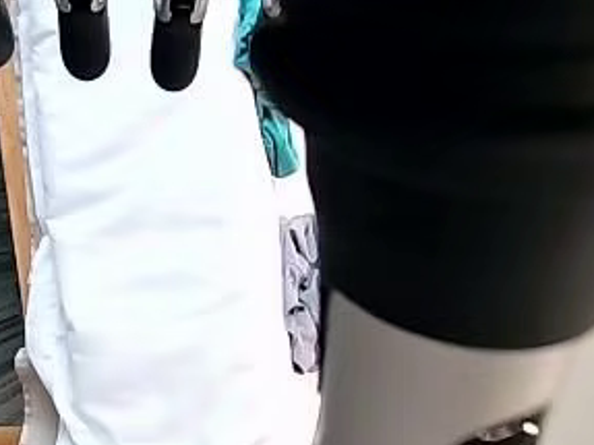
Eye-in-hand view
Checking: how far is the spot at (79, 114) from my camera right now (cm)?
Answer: 63.5
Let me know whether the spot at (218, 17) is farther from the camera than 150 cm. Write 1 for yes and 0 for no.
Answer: 0
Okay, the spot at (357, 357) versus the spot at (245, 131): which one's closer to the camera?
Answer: spot at (357, 357)
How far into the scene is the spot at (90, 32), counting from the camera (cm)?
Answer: 16.8
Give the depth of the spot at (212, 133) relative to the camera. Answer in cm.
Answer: 65.5
